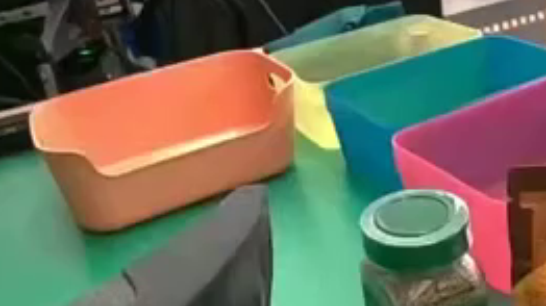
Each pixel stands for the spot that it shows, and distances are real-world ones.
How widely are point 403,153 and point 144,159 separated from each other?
1.007 feet

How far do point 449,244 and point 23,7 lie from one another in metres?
0.452

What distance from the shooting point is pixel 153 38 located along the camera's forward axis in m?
1.784

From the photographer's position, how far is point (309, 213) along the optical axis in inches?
20.26

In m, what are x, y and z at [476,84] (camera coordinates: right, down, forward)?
(0.191, -0.064, 0.618)

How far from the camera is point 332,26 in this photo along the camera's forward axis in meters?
0.742

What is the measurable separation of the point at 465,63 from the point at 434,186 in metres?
0.245

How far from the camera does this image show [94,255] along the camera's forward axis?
0.518 metres

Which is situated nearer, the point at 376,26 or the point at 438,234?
the point at 438,234

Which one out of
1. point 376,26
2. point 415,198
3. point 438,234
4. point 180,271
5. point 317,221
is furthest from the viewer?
point 376,26

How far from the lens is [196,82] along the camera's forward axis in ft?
2.147

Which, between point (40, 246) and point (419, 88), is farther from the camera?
point (419, 88)

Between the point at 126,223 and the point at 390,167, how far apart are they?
0.205 metres

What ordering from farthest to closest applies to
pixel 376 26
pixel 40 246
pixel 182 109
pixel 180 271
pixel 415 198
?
pixel 376 26
pixel 182 109
pixel 40 246
pixel 415 198
pixel 180 271

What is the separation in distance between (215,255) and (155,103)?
574 millimetres

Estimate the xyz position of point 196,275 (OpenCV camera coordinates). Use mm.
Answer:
(-8, 13, 79)

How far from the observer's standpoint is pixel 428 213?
27.5cm

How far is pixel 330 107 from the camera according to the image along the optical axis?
551mm

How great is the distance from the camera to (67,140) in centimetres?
62.0

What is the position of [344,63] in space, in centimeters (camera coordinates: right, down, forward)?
(7.6, -9.4, 70.2)

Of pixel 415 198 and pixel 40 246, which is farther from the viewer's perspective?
pixel 40 246

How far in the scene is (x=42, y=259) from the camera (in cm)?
53.0

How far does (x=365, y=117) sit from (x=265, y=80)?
0.159 metres
